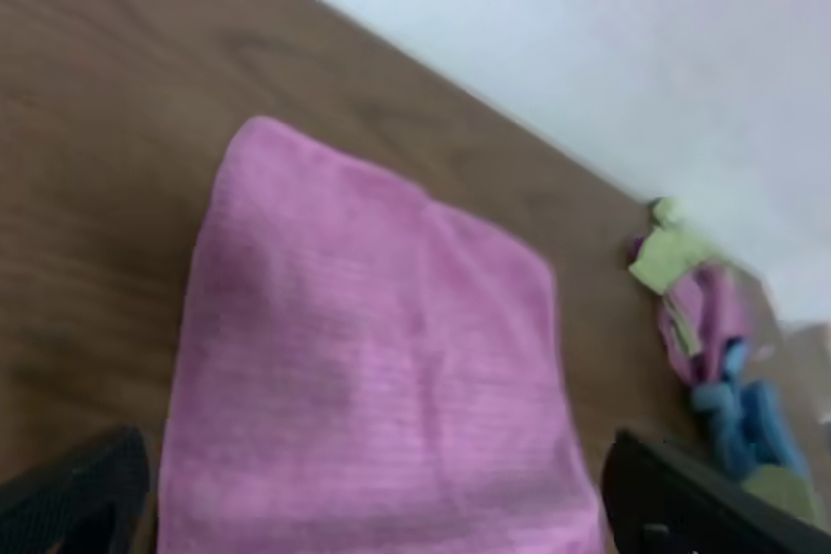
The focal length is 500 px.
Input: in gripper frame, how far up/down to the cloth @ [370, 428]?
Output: 4.9 inches down
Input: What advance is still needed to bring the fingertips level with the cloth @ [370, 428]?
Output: about 5.6 inches
